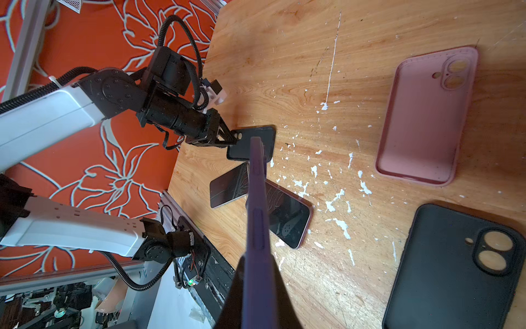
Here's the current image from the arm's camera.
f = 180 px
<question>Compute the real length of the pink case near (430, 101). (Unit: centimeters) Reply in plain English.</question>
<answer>Around 15.4 centimeters, longest side.</answer>
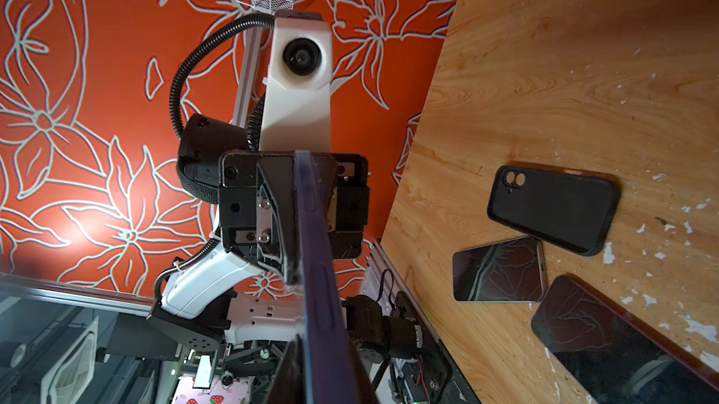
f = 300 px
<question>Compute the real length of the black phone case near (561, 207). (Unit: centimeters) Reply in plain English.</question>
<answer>Around 15.1 centimeters, longest side.</answer>
